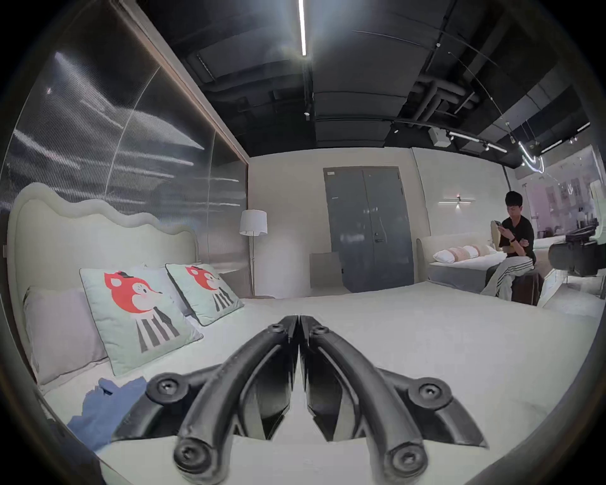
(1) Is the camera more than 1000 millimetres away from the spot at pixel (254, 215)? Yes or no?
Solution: Yes.
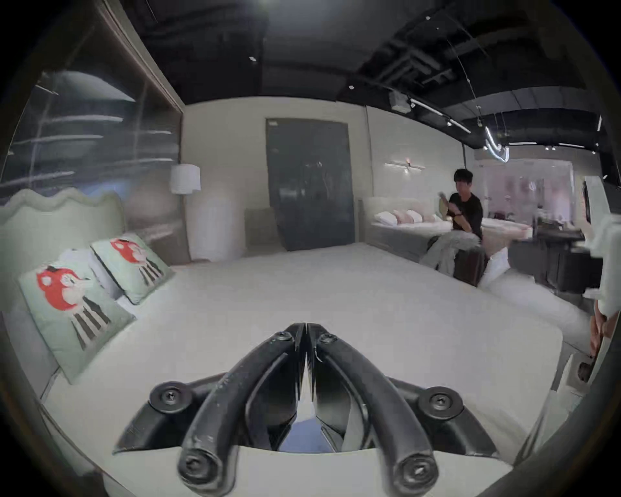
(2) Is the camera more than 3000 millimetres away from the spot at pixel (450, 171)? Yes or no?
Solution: Yes.
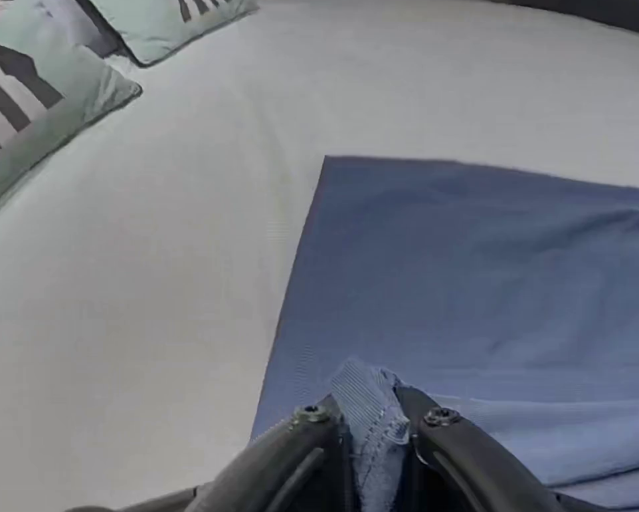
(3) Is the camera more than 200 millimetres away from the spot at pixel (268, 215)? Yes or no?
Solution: Yes.
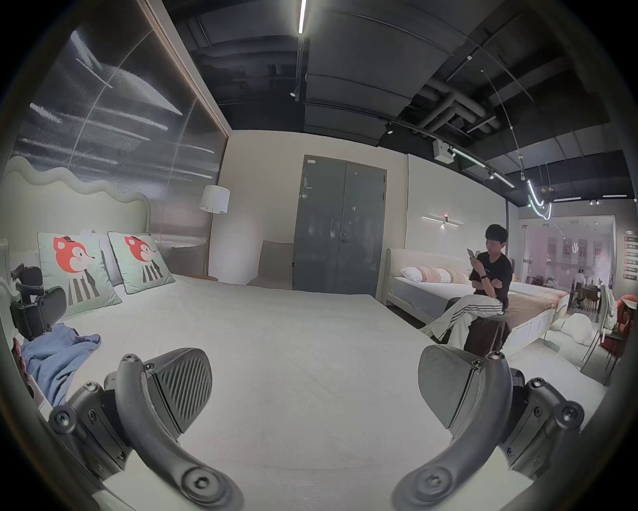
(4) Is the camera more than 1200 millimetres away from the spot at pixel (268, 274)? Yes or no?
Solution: Yes.
